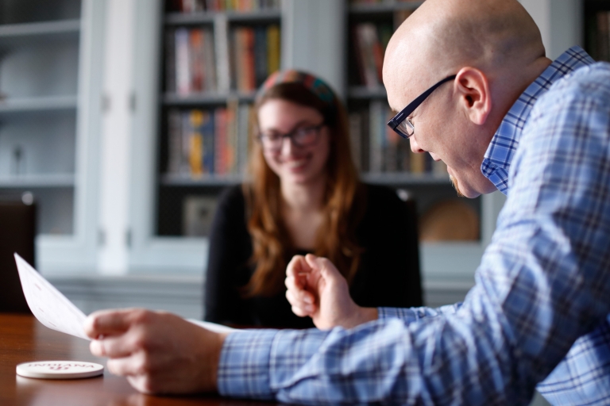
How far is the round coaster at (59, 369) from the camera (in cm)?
69.0
